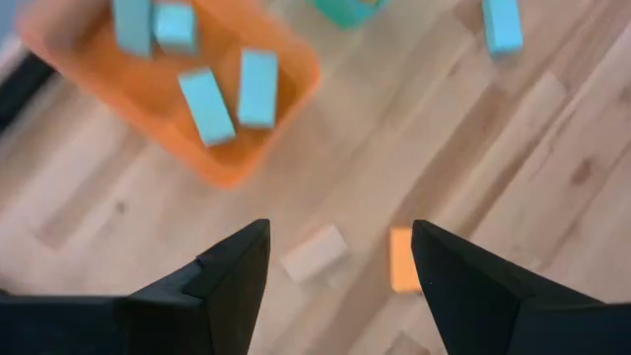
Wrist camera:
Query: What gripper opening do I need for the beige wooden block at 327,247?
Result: 3.3cm.
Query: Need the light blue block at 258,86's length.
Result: 6.4cm.
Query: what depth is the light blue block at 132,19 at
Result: 25.7cm.
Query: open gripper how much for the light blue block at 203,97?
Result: 3.0cm.
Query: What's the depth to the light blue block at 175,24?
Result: 25.8cm.
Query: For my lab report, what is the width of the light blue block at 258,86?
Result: 3.1cm.
